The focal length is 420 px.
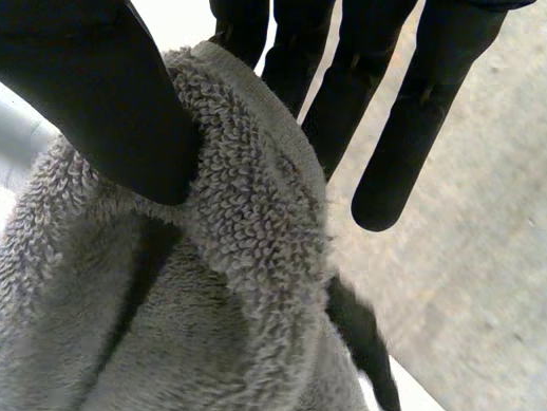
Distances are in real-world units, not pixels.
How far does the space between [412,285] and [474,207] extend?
0.171 m

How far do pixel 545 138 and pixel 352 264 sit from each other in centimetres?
38.8

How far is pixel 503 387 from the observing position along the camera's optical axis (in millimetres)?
640

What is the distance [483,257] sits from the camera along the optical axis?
0.677 m

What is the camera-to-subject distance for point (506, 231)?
65.9cm

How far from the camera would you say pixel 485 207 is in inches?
26.83

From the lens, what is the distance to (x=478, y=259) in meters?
0.682

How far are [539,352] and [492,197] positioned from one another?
0.774 feet

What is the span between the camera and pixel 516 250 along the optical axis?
0.646 m

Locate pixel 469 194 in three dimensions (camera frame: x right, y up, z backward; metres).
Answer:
(0.319, 0.017, -0.699)

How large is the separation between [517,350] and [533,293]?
89 millimetres

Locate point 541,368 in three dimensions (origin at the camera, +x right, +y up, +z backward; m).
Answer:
(0.382, -0.233, -0.610)

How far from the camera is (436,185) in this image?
2.418 ft

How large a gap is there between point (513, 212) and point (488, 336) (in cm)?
19.5

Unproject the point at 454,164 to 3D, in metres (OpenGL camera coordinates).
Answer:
(0.304, 0.069, -0.720)

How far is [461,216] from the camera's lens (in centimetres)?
70.5

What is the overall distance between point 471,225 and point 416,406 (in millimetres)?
299

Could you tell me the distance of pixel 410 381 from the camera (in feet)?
2.321
